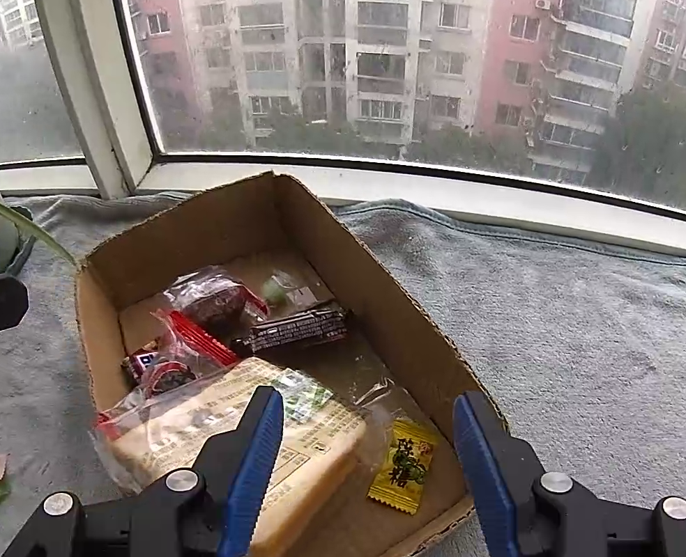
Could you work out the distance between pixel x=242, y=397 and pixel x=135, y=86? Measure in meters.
0.317
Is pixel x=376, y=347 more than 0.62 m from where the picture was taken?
No.
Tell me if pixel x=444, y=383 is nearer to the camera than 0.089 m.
No.
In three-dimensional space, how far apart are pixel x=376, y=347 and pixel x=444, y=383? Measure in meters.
0.063
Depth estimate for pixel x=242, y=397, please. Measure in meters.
0.197
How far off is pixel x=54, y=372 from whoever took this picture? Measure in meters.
0.268
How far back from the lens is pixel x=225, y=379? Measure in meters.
0.206
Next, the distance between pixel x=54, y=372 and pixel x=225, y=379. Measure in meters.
0.175
